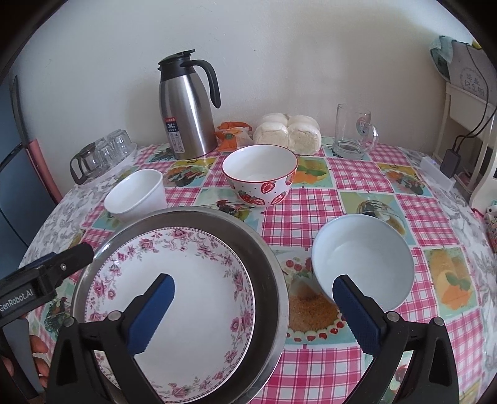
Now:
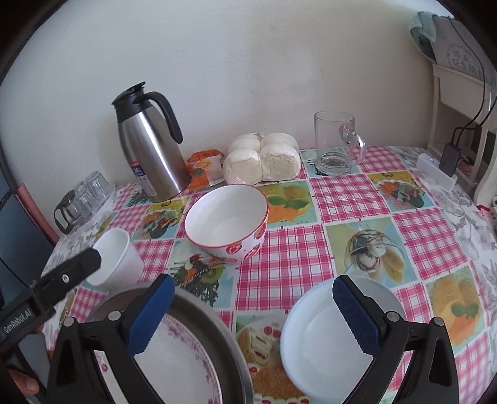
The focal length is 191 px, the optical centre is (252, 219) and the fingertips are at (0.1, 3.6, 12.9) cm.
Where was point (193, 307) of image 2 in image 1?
[229, 224]
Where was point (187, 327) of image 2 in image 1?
[223, 241]
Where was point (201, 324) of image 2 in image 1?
[237, 239]
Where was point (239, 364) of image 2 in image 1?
[275, 270]
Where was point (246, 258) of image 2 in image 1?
[272, 204]
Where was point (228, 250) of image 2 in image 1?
[262, 188]
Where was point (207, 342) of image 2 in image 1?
[243, 254]
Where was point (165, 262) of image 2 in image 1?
[190, 204]
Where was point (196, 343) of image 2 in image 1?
[232, 255]
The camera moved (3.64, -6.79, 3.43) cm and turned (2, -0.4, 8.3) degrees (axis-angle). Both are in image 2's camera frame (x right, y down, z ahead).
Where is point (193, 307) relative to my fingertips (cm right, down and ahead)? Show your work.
Same point in image 1: (229, 224)
Lens distortion: too large to triangulate
Depth: about 16.3 cm
Right of the camera: about -5.6 cm
Down from the camera: about 8.5 cm
Offset = (right, down, depth) - fingertips = (-5.6, 8.5, 16.3) - (0.1, 3.6, 12.9) = (-5.7, 4.9, 3.4) cm
Would the fingertips close on that exact spot? no
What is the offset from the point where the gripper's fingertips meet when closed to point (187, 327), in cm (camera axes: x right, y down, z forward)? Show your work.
Same point in image 1: (223, 241)
Lens distortion: too large to triangulate
Depth: about 15.1 cm
Right of the camera: about -6.0 cm
Down from the camera: about 10.1 cm
Offset = (right, down, depth) - fingertips = (-6.0, 10.1, 15.1) - (0.1, 3.6, 12.9) = (-6.1, 6.5, 2.2) cm
Would the fingertips close on that exact spot? no
